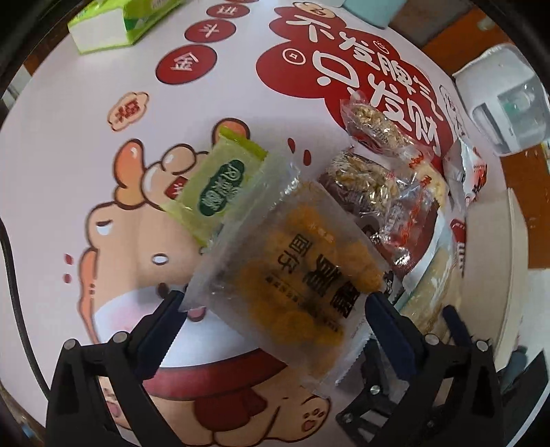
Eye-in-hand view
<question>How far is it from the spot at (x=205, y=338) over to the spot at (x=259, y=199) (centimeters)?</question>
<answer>9.4 centimeters</answer>
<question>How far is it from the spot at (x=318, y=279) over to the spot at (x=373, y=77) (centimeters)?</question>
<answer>25.3 centimeters</answer>
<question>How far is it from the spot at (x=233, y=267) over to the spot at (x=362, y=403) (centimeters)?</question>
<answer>12.7 centimeters</answer>
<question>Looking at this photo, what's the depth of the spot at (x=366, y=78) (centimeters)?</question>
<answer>18.3 centimeters</answer>
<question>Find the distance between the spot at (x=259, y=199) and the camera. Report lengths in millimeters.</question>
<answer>103 millimeters</answer>
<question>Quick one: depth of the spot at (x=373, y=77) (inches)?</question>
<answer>7.4 inches</answer>
